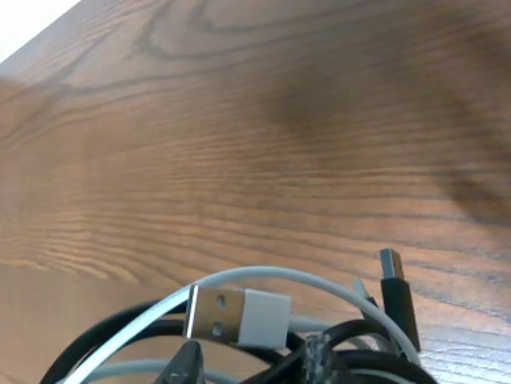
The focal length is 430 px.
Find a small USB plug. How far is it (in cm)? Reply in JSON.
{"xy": [235, 316], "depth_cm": 10.9}
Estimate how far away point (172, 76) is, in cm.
40.9
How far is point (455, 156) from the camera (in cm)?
23.8
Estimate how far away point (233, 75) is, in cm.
35.4
